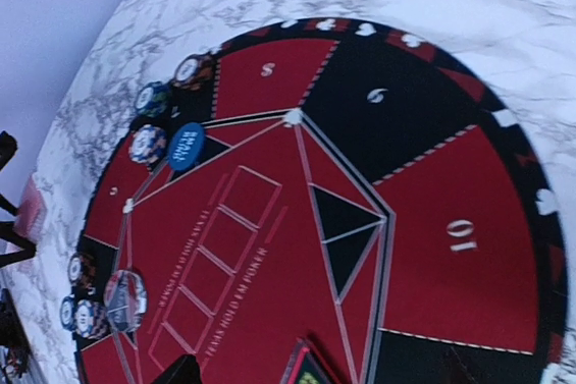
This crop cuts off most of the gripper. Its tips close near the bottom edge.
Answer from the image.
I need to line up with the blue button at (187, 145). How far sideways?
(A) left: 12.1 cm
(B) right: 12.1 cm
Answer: A
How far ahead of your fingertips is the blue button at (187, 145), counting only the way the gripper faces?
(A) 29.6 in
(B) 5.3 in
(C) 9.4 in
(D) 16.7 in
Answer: C
